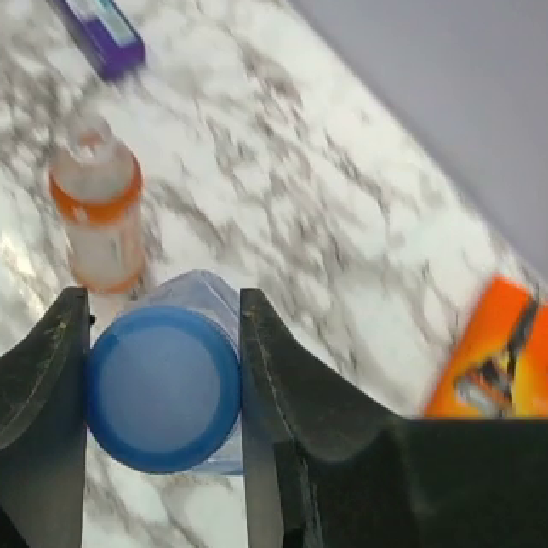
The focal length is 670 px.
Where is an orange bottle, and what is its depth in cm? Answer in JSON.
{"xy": [96, 177], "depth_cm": 43.2}
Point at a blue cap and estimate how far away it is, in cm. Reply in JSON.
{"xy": [164, 378], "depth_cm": 12.2}
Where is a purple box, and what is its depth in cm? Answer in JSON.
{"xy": [99, 26], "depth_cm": 68.0}
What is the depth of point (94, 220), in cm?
44.8
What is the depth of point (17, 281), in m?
0.59
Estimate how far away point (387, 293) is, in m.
0.61
